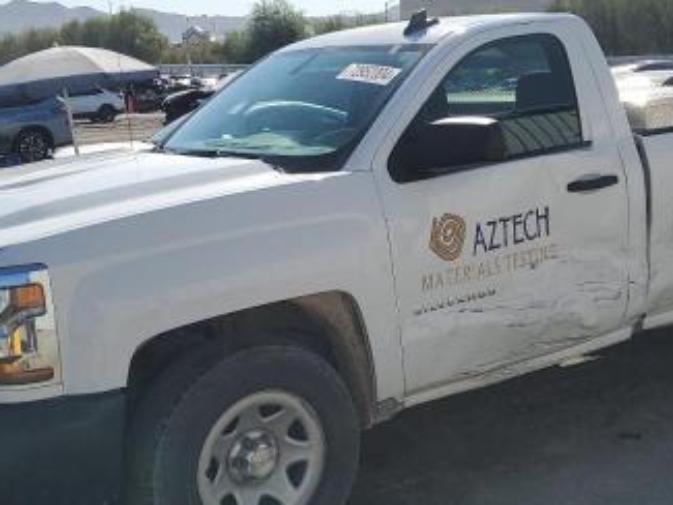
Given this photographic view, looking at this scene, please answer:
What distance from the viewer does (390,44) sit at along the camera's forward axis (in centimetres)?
477

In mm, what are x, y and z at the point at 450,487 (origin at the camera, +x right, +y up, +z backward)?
(497, -1024, -4594)

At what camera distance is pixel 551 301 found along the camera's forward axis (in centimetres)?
455

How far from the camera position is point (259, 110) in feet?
16.0

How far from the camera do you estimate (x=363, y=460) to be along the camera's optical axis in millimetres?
4980

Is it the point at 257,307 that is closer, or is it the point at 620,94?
the point at 257,307

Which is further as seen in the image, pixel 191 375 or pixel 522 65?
pixel 522 65

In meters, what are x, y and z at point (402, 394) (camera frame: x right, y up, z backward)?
(0.27, -0.57, -4.23)

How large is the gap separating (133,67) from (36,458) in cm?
1344

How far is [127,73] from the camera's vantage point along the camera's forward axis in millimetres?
13569

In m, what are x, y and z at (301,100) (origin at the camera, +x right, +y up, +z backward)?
(-0.15, 0.67, -4.70)

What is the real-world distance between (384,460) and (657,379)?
6.04 feet

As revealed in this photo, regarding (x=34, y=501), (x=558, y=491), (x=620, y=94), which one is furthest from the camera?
(x=620, y=94)

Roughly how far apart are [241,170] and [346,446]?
44.7 inches

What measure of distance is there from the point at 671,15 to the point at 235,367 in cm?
6149

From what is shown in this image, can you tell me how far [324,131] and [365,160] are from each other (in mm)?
370

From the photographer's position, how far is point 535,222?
175 inches

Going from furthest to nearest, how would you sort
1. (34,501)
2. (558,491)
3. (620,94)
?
(620,94) → (558,491) → (34,501)

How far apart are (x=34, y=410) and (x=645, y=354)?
158 inches

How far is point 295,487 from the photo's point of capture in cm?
398

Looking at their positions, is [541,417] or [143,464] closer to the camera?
[143,464]

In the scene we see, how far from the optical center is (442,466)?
4.83 m

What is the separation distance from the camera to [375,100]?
4.34 m
